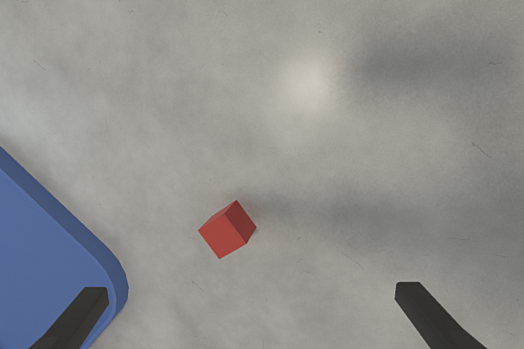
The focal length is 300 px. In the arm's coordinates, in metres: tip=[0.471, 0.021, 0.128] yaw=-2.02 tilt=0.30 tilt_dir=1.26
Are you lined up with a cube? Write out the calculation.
Cube: at (228, 230)
Spot straight below the gripper: (298, 185)
Error right in the picture ≈ -0.049 m
Error up in the picture ≈ -0.030 m
Picture right, in the arm's axes = (cos(yaw), sin(yaw)) = (cos(-2.02), sin(-2.02)) = (-0.434, -0.901)
Picture up, in the arm's axes = (-sin(yaw), cos(yaw)) = (0.901, -0.434)
Move = error right × picture right + error up × picture up = -0.049 × (-0.434, -0.901) + (-0.030) × (0.901, -0.434) = (-0.006, 0.057) m
Target = tip + move = (0.471, 0.021) + (-0.006, 0.057) = (0.465, 0.078) m
Distance to move = √((-0.006)² + 0.057²) = 0.057 m
Lined up (within 0.02 m)? 0.057 ≥ 0.02, so no
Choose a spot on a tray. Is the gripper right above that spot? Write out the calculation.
Tray: at (11, 249)
Spot straight below the gripper: (298, 185)
Error right in the picture ≈ -0.341 m
Error up in the picture ≈ -0.108 m
Picture right, in the arm's axes = (cos(yaw), sin(yaw)) = (cos(-2.02), sin(-2.02)) = (-0.434, -0.901)
Picture up, in the arm's axes = (-sin(yaw), cos(yaw)) = (0.901, -0.434)
Move = error right × picture right + error up × picture up = -0.341 × (-0.434, -0.901) + (-0.108) × (0.901, -0.434) = (0.051, 0.354) m
Target = tip + move = (0.471, 0.021) + (0.051, 0.354) = (0.522, 0.375) m
Distance to move = √(0.051² + 0.354²) = 0.358 m
Lined up (within 0.02 m)? 0.358 ≥ 0.02, so no
